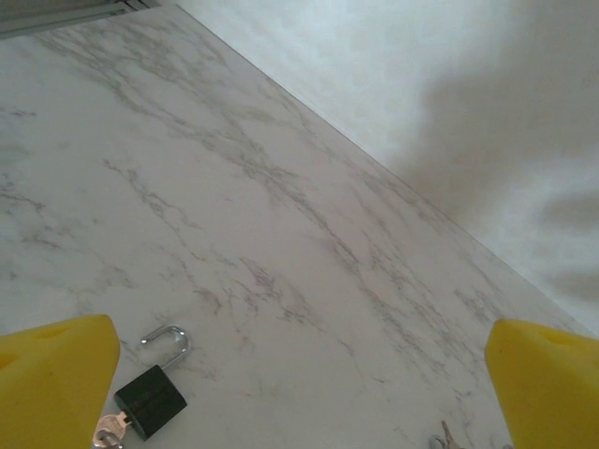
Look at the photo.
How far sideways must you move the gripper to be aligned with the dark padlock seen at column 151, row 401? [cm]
Close to 8.7 cm to the left.
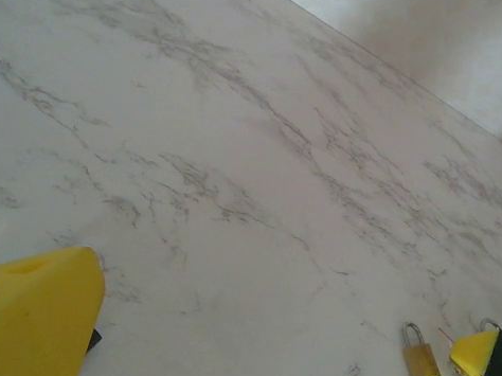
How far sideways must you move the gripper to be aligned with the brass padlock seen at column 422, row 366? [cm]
Close to 8.2 cm to the right.
